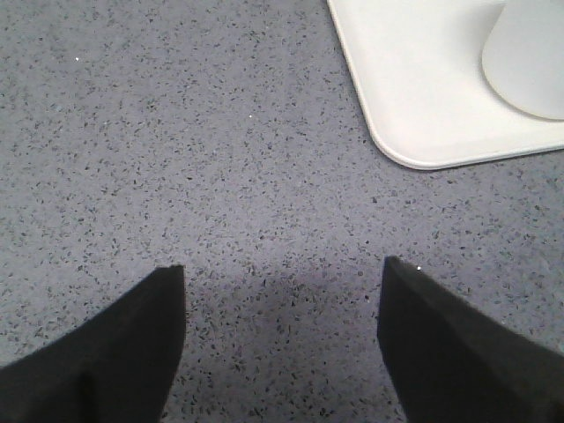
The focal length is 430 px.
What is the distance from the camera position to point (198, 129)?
0.29 metres

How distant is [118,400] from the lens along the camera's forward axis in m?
0.08

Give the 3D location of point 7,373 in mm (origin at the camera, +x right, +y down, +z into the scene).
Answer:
(-42, 28, 67)

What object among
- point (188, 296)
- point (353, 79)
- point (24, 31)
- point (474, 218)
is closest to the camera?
point (188, 296)

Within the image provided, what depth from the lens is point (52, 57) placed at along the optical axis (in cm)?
31.2

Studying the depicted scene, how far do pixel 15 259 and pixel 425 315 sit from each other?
9.32 inches

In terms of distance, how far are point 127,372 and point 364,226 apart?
0.632 ft

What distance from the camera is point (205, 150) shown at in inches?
10.97

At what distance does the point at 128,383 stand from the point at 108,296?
0.17 meters

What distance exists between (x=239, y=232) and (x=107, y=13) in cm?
20.8

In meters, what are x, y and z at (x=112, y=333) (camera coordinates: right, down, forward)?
(-0.031, 0.026, 0.079)

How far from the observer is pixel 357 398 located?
8.48 inches

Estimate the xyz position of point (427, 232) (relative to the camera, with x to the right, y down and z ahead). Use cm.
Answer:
(8.6, 2.4, 25.6)

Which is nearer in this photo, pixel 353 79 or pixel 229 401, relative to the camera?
pixel 229 401

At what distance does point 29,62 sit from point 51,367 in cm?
30.5

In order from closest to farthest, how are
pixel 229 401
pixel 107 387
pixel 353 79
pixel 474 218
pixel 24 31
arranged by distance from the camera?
pixel 107 387 < pixel 229 401 < pixel 474 218 < pixel 353 79 < pixel 24 31

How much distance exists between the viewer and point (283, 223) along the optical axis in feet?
0.84

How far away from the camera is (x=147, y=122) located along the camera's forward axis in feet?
0.94

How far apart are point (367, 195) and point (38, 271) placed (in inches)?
7.63

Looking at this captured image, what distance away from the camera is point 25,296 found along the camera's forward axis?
0.24m

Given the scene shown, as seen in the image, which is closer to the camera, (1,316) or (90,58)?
(1,316)

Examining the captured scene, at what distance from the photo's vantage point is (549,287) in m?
0.24
